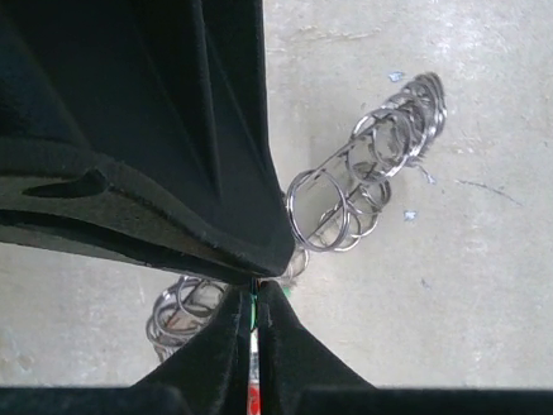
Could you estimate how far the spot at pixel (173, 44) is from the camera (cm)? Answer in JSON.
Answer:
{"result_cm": 8.9}
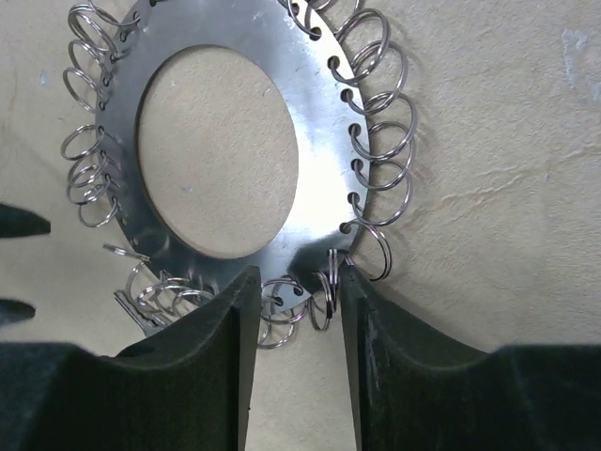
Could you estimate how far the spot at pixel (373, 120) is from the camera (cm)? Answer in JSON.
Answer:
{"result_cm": 13.5}
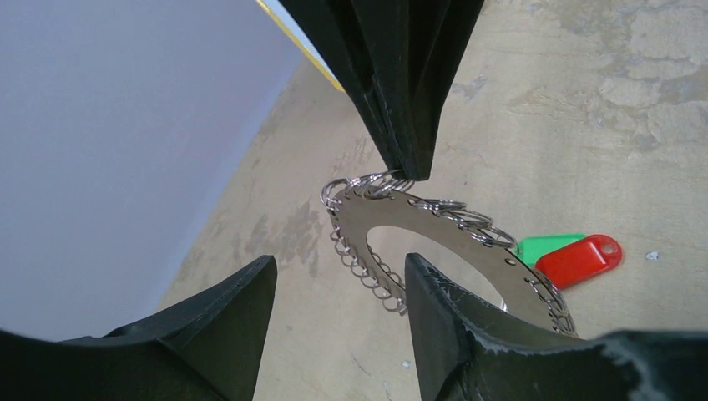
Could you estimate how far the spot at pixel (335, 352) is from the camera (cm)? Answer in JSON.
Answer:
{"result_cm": 29.7}
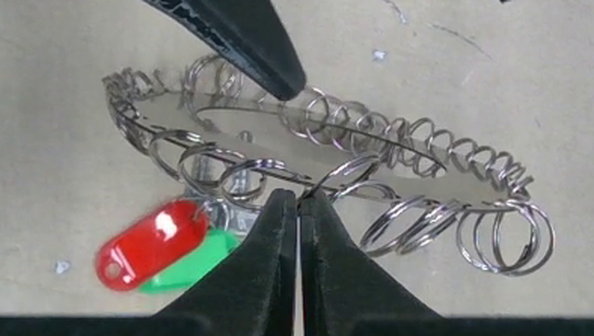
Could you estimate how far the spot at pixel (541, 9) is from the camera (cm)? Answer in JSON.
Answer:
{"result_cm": 31.8}
